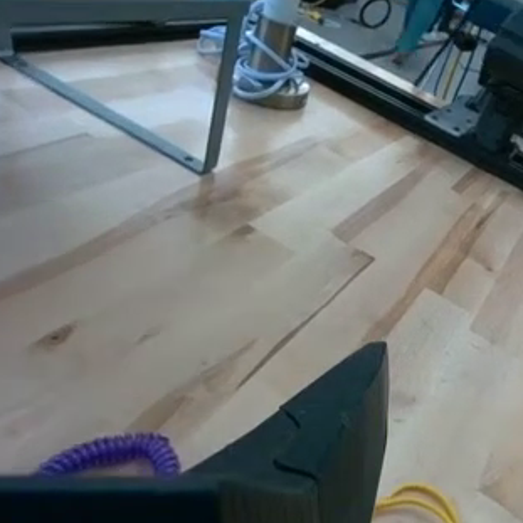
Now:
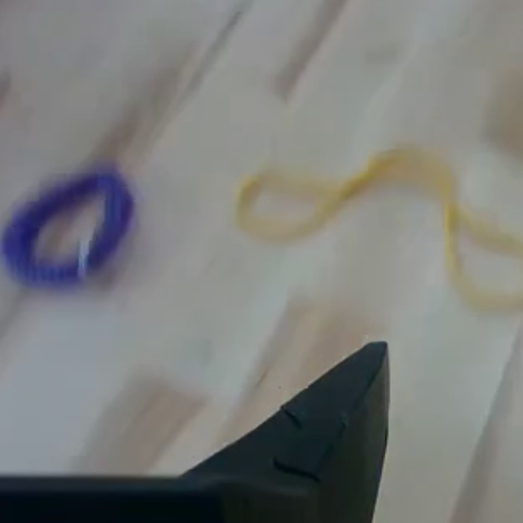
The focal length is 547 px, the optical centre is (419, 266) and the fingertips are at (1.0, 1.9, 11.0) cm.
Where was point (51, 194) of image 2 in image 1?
[95, 447]
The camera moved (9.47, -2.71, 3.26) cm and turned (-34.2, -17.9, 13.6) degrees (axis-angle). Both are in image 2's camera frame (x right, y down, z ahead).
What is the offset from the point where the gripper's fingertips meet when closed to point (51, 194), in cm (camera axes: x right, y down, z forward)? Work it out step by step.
In image 1: (95, 447)
Lens distortion: small
Corrected for the turn = (95, 447) rotated by (34.2, 17.9, -13.6) degrees = (311, 152)
Disparity in x = 311 − 51 = 260 px
Pixels from centre = 311 − 419 = -108 px
Depth = (focal length × move right − pixels from centre × move ahead) / disparity = (547 × 9.47 − (-108) × 3.26) / 260 = (5180.09 − (-352.08)) / 260 = 5532.17 / 260 = 21.3 cm
Right of the camera ≈ -14.5 cm
Down from the camera ≈ -2.8 cm
From the fingertips = (right, down, depth) − fingertips = (-14.5, -2.8, 21.3) − (1.0, 1.9, 11.0) = (-15.5, -4.7, 10.3) cm
Between the fingers? no
